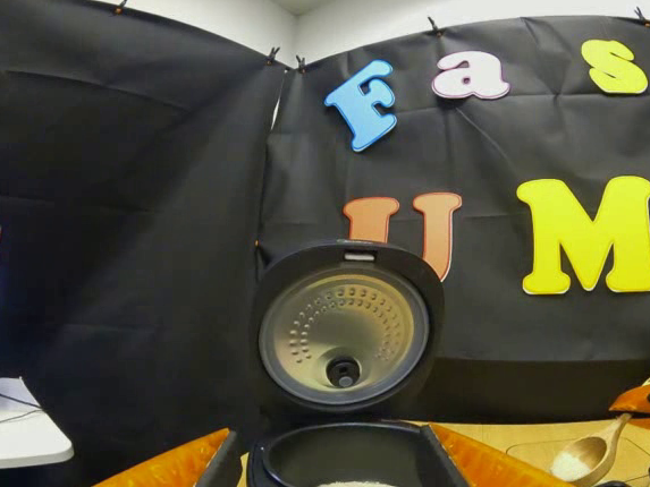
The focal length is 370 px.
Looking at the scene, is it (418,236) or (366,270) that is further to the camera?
(418,236)

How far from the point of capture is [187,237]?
3.062 feet

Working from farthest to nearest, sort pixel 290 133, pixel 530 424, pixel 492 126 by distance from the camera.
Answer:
pixel 290 133 > pixel 492 126 > pixel 530 424

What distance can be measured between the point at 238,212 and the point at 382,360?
76.7cm

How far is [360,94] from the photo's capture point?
103.6 cm

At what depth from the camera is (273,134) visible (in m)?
1.141

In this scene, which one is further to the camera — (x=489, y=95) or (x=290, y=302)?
(x=489, y=95)

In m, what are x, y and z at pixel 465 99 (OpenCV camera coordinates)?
(0.367, -0.447, 0.842)

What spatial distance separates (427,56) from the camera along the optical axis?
3.074ft

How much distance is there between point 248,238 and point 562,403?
3.155ft

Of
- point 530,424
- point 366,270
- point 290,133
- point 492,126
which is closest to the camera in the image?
point 366,270

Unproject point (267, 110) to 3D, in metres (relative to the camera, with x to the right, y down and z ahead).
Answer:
(-0.198, -0.525, 1.157)

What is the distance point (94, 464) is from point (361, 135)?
4.213 ft

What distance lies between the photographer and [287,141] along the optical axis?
1.117m

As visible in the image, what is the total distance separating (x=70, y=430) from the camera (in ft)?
2.042

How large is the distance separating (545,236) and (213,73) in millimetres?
1067

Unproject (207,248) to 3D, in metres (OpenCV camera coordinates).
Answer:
(-0.326, 0.011, 0.962)

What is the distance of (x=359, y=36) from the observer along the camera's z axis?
4.634 ft

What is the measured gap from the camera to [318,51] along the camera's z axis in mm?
1551

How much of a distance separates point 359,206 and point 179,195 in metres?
0.492

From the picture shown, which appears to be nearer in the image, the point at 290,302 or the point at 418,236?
the point at 290,302

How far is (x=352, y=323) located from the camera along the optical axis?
15.03 inches

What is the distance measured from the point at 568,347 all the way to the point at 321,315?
22.47 inches
